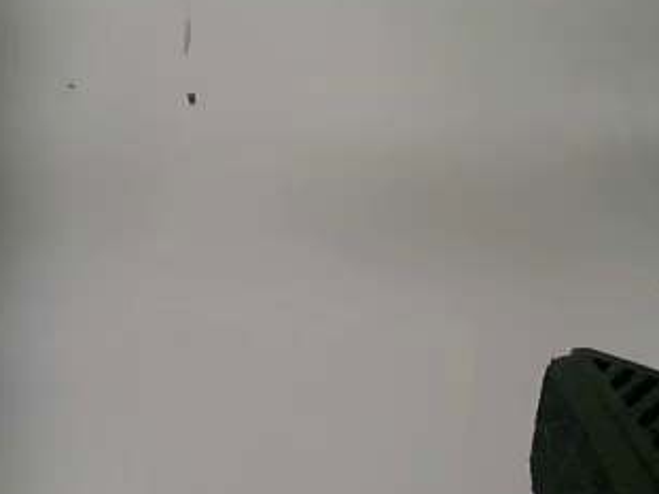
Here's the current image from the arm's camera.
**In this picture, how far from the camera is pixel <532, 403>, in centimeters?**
About 37.8 centimeters.

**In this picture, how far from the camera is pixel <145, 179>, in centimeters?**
About 39.0 centimeters.

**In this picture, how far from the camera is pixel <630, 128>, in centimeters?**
About 44.0 centimeters.

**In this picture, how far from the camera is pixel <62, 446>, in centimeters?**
About 34.1 centimeters.

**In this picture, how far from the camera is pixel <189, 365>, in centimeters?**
About 36.1 centimeters.

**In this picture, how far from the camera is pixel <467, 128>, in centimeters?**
About 42.5 centimeters.

